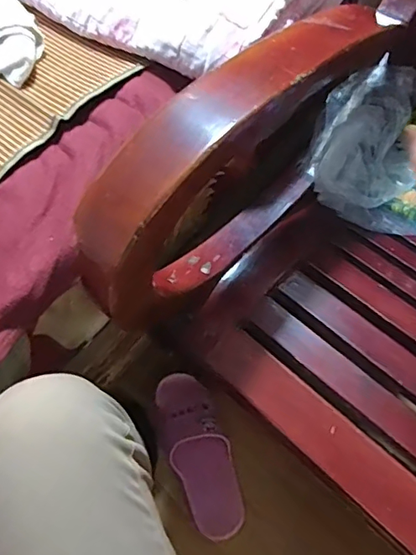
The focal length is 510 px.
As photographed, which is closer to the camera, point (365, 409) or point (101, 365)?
point (365, 409)

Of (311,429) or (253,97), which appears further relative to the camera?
(311,429)

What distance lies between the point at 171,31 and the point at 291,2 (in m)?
0.142

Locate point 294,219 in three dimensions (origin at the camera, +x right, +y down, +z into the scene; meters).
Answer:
(0.114, -0.077, 0.658)

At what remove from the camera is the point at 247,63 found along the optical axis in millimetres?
468

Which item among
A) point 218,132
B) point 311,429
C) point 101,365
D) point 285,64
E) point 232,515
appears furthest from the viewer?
point 232,515

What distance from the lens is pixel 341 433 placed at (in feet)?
1.750

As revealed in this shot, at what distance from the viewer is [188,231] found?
2.258 feet

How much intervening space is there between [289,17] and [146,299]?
14.09 inches

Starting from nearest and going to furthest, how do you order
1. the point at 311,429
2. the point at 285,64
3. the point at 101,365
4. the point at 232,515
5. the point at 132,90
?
the point at 285,64 < the point at 311,429 < the point at 132,90 < the point at 101,365 < the point at 232,515

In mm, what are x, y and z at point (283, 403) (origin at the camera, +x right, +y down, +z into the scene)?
(81, 132, 555)

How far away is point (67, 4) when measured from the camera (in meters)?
0.643

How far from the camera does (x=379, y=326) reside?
58.6 centimetres

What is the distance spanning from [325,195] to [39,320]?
1.300 ft

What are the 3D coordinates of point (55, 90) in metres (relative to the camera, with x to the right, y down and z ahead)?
(-0.192, -0.236, 0.625)

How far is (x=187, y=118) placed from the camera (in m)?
0.429

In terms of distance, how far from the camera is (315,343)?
0.577 m

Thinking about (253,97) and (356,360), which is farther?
(356,360)

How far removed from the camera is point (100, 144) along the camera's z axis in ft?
1.870

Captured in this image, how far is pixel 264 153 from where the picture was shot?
2.424 ft

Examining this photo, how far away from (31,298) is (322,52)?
38.2 centimetres

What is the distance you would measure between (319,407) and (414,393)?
0.327 ft

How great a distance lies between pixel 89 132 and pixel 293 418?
0.386 meters
